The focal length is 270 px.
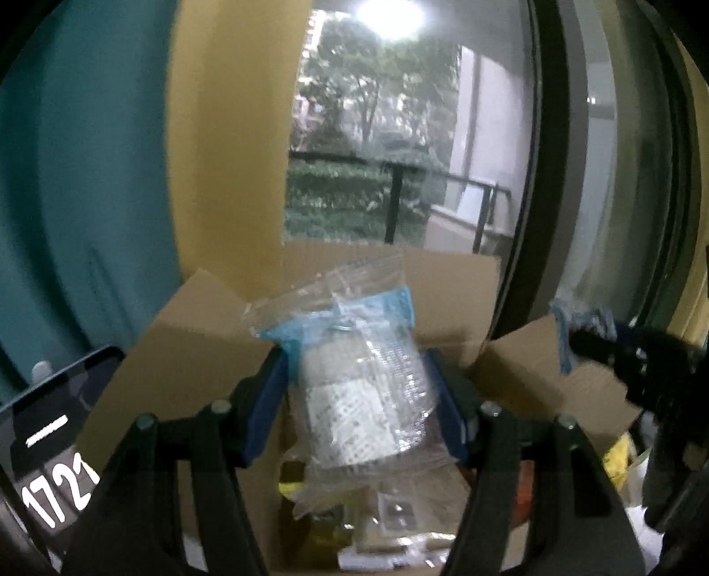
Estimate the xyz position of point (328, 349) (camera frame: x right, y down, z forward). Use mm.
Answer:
(-10, 23, 101)

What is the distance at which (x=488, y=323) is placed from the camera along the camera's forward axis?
0.319 m

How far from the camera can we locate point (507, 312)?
363 mm

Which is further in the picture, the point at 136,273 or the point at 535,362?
the point at 535,362

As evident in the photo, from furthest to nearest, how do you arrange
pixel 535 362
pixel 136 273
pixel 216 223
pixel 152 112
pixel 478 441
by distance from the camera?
pixel 535 362, pixel 216 223, pixel 136 273, pixel 152 112, pixel 478 441

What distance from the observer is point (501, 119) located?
267mm

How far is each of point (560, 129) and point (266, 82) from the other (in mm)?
351

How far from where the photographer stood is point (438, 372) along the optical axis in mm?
94

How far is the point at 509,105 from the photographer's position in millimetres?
259

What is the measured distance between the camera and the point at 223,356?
0.565 ft

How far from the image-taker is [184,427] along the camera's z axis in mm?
66

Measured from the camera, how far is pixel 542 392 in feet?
0.752

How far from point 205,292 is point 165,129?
12.6 centimetres

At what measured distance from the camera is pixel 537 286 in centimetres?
31.3

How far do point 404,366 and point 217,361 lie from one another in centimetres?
13.1

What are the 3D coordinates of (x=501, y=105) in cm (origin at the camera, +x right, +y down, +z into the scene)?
(19.4, -23.7, 25.8)

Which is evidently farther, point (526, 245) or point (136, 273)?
point (526, 245)

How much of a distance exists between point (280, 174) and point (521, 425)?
7.64 inches

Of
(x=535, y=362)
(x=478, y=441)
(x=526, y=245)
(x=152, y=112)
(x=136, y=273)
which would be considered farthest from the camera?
(x=526, y=245)

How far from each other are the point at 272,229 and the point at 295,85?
0.109 metres

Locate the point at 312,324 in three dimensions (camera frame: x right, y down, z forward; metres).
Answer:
(-0.017, 0.015, 0.106)

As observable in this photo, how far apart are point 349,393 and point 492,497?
6.1 cm

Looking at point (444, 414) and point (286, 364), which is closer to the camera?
point (444, 414)
